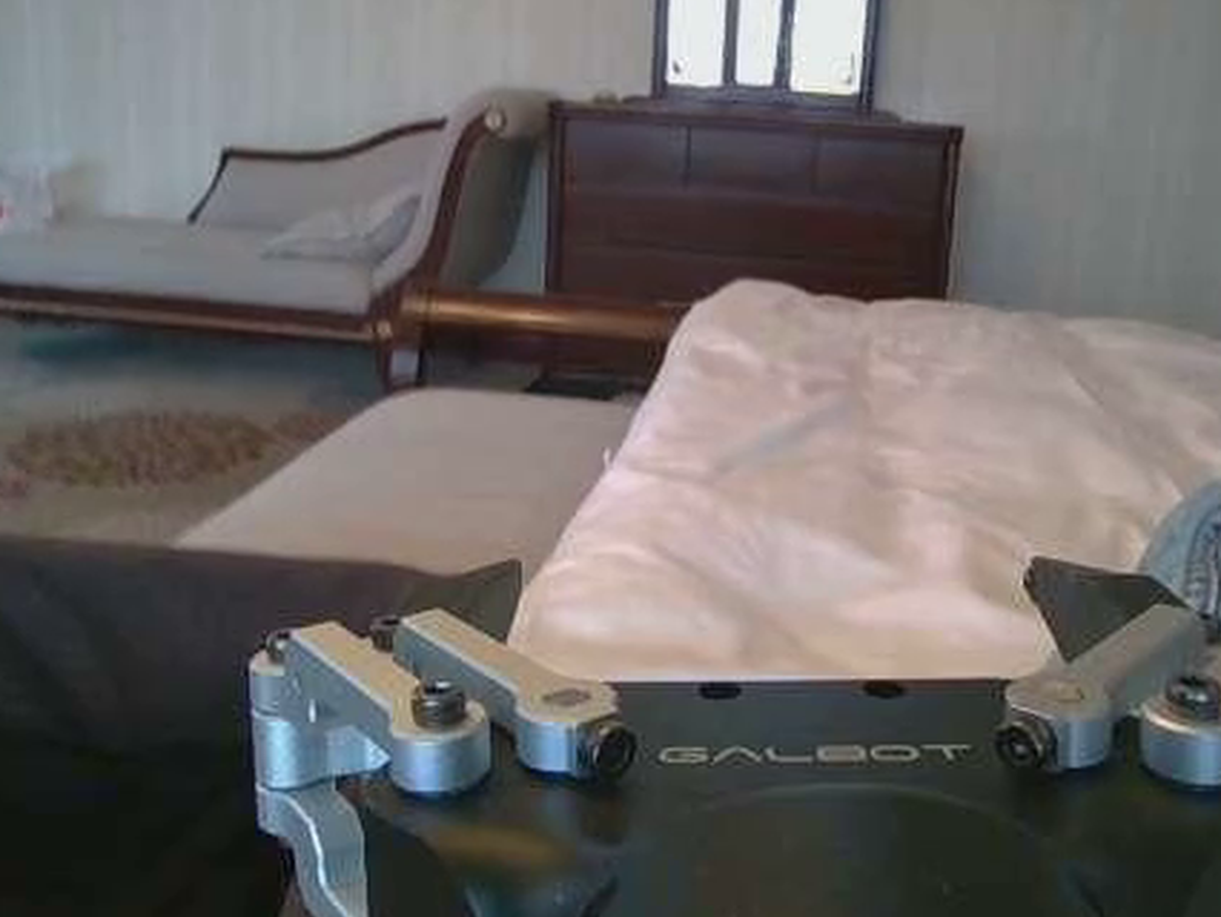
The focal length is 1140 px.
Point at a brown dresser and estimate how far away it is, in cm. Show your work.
Location: (677, 202)
Edges: (551, 194), (949, 220)
Size in pixels = √((949 − 551)² + (220 − 194)²) = 399 px
Actual size ≈ 113.8 cm
Distance = focal length × actual size / size in pixels = 1140 × 113.8 / 399 = 325.1 cm
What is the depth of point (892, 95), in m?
3.645
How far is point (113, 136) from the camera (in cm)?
382.0
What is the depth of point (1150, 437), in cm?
108.1
